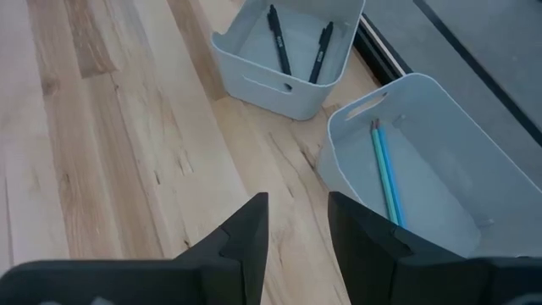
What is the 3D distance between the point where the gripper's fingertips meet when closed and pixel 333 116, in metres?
0.160

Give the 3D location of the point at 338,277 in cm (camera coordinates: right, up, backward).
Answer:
(6.6, -12.2, -26.9)

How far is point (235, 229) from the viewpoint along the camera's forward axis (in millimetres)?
73

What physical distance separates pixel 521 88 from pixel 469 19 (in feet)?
1.831

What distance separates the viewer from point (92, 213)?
27.0 centimetres

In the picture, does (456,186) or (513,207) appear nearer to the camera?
(513,207)

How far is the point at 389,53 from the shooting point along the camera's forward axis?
0.383m

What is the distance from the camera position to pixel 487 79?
1.543 meters

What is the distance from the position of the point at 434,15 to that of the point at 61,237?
2161 mm

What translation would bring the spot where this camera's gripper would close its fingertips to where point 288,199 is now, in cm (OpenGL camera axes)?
(0.7, -3.1, -18.7)

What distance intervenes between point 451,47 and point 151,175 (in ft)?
6.295

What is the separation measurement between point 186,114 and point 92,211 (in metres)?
0.140

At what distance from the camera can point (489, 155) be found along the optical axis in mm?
265

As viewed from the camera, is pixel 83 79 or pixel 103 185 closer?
pixel 103 185

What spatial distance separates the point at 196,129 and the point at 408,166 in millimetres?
254

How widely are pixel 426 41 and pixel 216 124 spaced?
1763mm

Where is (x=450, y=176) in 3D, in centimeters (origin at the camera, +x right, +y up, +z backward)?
(20.4, -2.6, -31.1)

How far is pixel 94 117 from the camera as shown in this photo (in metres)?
0.312

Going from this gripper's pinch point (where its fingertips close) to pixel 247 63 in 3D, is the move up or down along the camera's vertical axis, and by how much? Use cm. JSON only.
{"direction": "up", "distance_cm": 10.8}

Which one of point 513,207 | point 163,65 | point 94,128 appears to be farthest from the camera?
point 163,65

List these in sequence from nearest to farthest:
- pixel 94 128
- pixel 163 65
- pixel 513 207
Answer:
pixel 513 207, pixel 94 128, pixel 163 65

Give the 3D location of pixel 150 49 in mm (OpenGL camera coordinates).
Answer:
(-160, 137, -359)

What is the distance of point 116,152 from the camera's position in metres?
0.298

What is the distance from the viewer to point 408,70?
0.381 meters

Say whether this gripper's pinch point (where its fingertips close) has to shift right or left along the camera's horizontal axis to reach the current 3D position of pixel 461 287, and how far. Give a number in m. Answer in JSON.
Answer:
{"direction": "right", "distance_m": 0.018}

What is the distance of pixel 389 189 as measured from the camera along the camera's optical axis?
1.004ft
